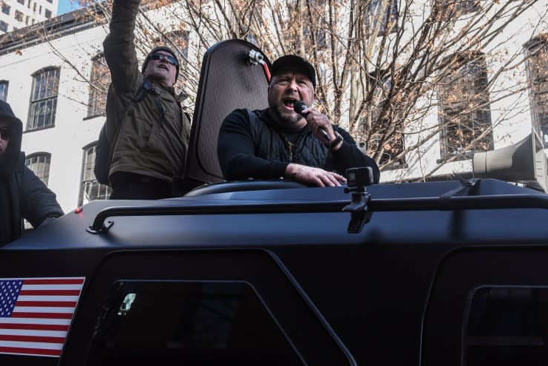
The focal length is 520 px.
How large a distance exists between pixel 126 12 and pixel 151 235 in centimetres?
184

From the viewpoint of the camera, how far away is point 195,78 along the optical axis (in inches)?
369

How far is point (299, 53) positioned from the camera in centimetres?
885

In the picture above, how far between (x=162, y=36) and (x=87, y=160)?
11.6 m

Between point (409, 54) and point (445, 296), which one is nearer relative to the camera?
point (445, 296)

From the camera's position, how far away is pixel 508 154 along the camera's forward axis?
2949 millimetres

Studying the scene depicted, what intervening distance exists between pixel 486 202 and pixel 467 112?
8.29 m

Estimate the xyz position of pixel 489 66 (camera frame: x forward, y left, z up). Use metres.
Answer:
(9.37, -3.90, 2.11)

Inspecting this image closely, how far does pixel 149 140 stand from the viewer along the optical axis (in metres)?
2.98

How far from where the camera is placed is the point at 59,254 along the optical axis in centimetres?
146

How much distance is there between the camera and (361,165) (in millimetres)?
2457

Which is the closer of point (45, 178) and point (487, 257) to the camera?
point (487, 257)

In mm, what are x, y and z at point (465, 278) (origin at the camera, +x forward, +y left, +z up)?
(1129, -415, -207)

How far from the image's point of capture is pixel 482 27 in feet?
26.2

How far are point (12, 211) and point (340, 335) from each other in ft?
7.11

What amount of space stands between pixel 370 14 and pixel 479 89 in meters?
2.53

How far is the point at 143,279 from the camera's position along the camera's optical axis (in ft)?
4.40

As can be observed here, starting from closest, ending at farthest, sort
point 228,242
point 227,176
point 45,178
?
point 228,242
point 227,176
point 45,178

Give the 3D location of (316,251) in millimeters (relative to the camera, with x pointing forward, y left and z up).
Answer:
(1253, -103, -165)

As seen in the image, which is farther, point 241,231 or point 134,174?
point 134,174

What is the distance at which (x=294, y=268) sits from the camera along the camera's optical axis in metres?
1.25

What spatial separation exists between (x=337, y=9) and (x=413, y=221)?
8.15 m

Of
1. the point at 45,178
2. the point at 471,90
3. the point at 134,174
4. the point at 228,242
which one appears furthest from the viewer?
the point at 45,178
